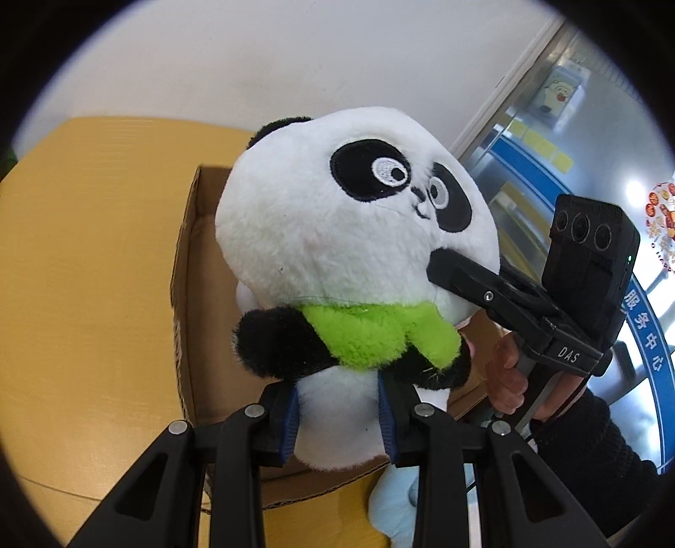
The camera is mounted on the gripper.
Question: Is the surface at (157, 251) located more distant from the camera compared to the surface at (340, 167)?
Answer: Yes.

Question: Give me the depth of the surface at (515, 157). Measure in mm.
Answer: Approx. 721 mm.

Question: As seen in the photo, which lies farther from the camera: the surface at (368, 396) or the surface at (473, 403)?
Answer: The surface at (473, 403).

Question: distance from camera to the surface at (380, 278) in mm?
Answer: Approx. 94 mm.

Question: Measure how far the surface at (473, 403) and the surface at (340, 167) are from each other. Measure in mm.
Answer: Approx. 275 mm.

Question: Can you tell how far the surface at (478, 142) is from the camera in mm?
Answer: Approx. 797 mm.

